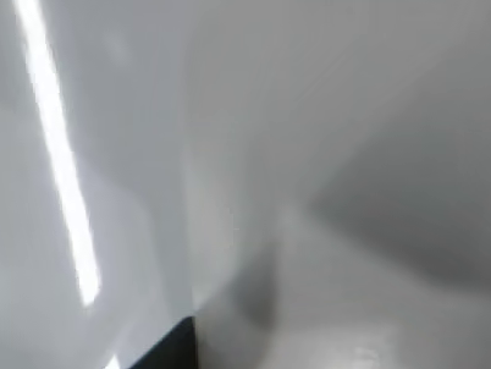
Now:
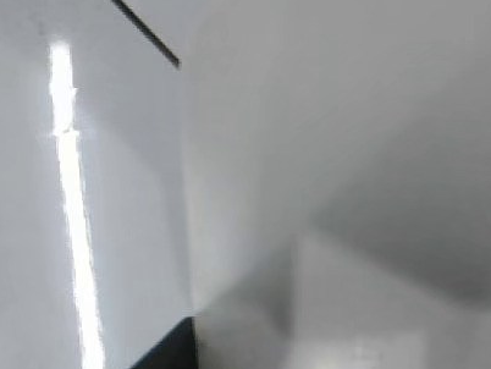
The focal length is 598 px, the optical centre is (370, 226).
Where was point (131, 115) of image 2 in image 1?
out of view
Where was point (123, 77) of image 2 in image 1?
out of view
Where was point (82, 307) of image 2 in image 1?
out of view
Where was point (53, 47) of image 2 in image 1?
out of view
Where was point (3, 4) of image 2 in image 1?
out of view
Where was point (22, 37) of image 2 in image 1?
out of view
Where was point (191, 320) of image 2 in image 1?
on the gripper
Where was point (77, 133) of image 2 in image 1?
out of view
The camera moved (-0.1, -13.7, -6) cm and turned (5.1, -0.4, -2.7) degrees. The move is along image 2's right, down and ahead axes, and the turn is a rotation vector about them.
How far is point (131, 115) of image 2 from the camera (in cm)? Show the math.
In image 1: out of view, so can't triangulate
Depth ≈ 15.5 cm
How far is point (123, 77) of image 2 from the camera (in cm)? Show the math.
In image 1: out of view, so can't triangulate
Depth ≈ 15.2 cm
